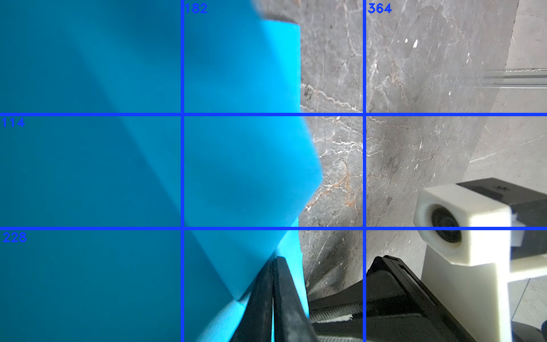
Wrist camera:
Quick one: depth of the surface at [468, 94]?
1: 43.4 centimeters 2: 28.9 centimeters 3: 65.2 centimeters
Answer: 2
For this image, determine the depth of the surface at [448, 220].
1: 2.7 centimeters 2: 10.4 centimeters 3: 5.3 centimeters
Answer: 2
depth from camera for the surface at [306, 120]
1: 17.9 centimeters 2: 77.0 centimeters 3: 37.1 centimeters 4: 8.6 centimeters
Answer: 4
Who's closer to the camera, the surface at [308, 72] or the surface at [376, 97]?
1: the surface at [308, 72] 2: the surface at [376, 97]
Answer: 1
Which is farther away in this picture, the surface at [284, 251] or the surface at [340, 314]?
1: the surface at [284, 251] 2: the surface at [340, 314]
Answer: 2
